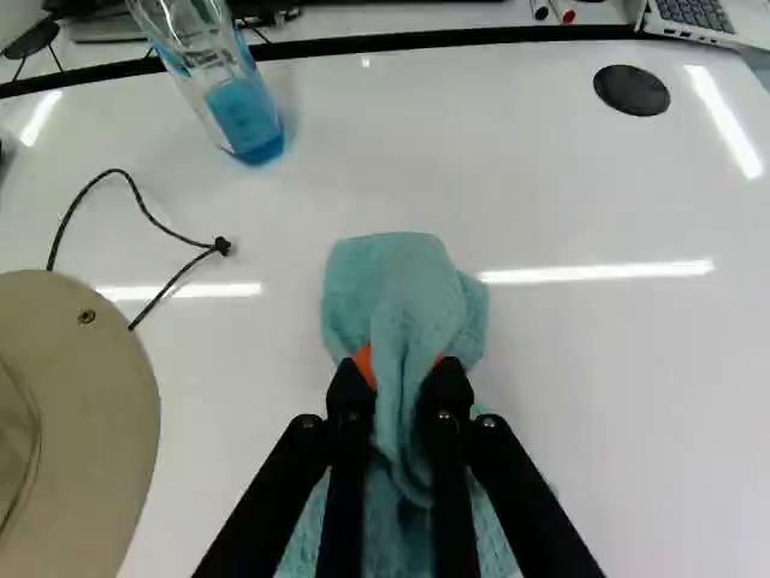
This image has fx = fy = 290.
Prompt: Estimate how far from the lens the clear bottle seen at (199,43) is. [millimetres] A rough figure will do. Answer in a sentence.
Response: In camera coordinates, the clear bottle seen at (199,43) has a depth of 206 mm.

